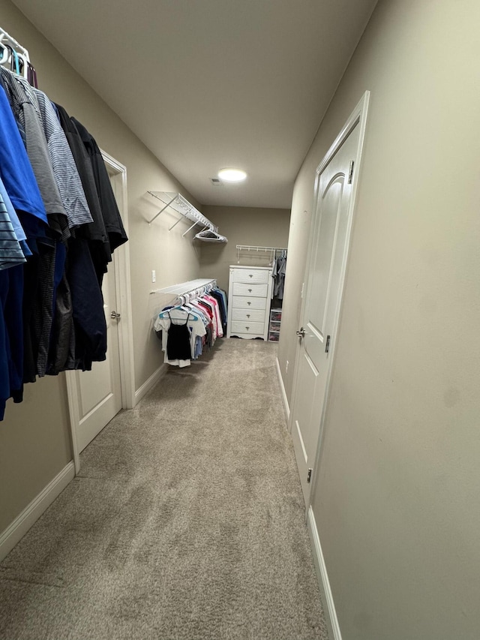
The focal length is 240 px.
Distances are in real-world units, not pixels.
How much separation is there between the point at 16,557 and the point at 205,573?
923 mm

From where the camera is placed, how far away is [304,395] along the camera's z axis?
171 cm

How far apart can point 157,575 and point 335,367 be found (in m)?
1.28

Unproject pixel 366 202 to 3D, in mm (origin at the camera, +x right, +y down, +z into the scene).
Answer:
(507, -469, 966)

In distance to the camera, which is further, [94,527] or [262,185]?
[262,185]

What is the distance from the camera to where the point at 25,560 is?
1151 mm

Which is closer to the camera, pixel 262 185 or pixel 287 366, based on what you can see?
pixel 287 366

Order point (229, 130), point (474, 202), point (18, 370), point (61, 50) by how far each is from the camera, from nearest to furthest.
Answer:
point (474, 202), point (18, 370), point (61, 50), point (229, 130)

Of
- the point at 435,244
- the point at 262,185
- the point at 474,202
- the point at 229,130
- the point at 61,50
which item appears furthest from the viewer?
the point at 262,185

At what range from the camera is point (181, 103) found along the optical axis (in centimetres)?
167

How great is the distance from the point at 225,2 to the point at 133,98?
930 mm

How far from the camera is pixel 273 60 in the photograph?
1.28 meters

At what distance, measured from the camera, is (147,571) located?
44.6 inches

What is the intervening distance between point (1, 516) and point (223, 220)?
467 cm

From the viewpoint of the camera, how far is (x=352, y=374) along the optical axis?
0.97m

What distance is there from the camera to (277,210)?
462 centimetres

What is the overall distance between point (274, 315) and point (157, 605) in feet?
13.4

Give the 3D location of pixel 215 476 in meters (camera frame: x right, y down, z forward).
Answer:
(-0.17, 1.09, 1.67)

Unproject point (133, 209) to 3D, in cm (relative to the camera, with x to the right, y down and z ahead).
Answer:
(-95, -99, 216)

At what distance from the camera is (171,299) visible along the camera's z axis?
3.31 meters

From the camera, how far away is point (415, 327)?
0.63 meters

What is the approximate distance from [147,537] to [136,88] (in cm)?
265
